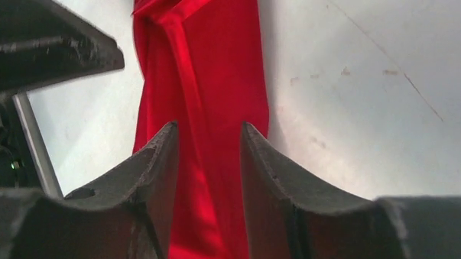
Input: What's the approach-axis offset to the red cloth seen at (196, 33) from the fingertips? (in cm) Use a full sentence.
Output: Ignoring sideways offset, the red cloth seen at (196, 33) is ahead of the fingertips along the gripper's axis by 6.4 centimeters.
